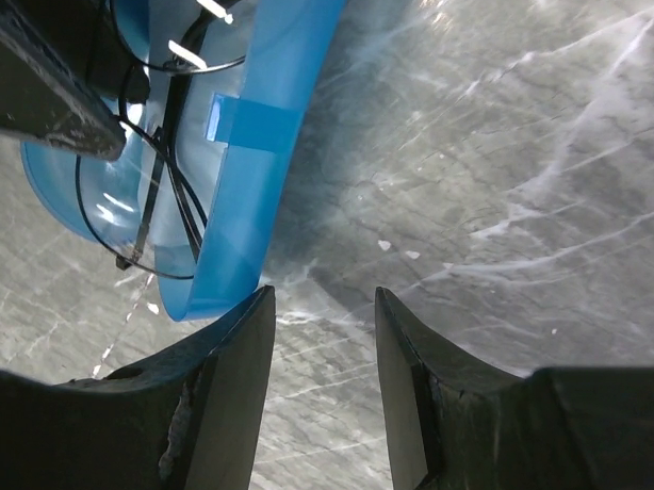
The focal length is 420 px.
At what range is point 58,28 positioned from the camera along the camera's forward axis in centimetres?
11.9

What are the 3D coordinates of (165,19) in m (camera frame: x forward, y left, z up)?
(0.146, 0.056, 0.079)

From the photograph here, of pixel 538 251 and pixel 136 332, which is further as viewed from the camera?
pixel 136 332

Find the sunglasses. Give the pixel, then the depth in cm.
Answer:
(160, 195), 16.2 cm

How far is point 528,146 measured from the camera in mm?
125

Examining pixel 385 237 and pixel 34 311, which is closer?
pixel 385 237

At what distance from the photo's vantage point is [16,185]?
8.09 inches

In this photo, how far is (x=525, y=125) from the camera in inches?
4.87

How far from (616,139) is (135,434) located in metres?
0.14

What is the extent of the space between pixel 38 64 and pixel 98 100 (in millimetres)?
17

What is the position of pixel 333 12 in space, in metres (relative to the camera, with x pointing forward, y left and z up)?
(0.111, -0.002, 0.062)

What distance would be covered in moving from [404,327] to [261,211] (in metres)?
0.05

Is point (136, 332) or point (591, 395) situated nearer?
point (591, 395)

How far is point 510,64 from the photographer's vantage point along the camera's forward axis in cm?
11.9

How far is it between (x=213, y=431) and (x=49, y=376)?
23.7cm

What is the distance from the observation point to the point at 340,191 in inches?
5.95

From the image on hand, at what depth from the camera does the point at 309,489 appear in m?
0.22

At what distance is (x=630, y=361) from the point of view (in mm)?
139
